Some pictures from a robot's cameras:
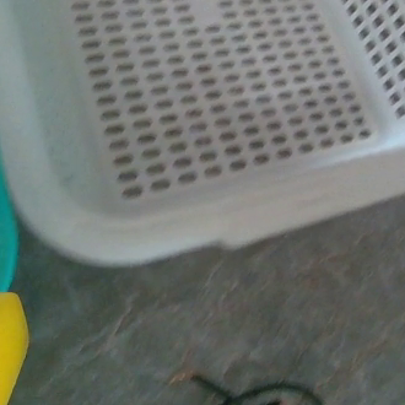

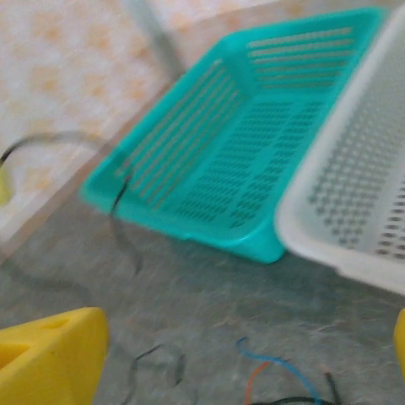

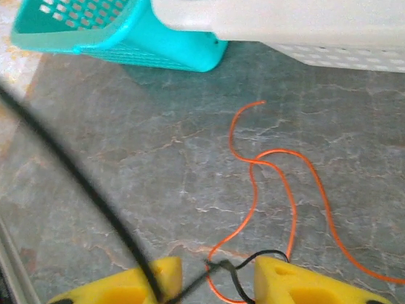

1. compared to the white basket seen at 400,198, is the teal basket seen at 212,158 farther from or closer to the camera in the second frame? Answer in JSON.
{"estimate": "farther"}
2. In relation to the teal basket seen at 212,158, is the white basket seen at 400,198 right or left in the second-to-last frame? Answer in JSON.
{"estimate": "right"}
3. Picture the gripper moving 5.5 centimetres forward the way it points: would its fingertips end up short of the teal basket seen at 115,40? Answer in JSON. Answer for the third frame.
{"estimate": true}
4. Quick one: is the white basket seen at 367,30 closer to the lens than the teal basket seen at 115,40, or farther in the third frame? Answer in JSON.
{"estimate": "closer"}
